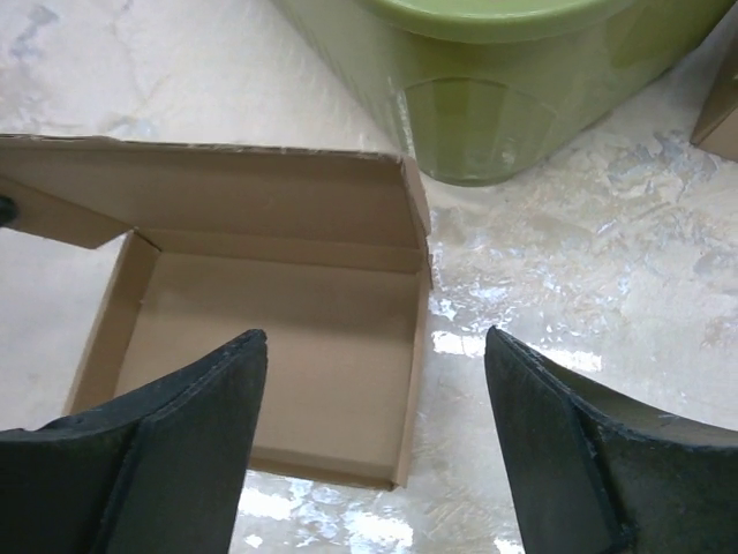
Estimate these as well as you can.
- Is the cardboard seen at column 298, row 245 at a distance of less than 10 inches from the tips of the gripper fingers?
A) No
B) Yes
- B
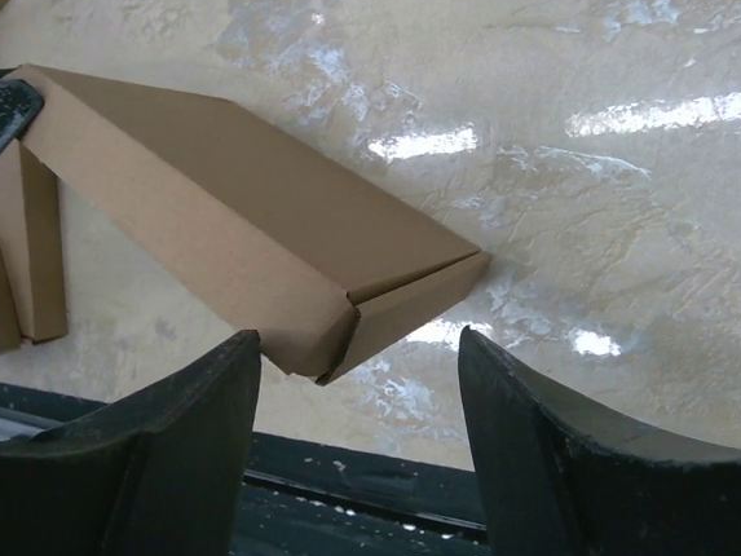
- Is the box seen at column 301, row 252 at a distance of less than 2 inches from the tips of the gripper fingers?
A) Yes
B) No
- A
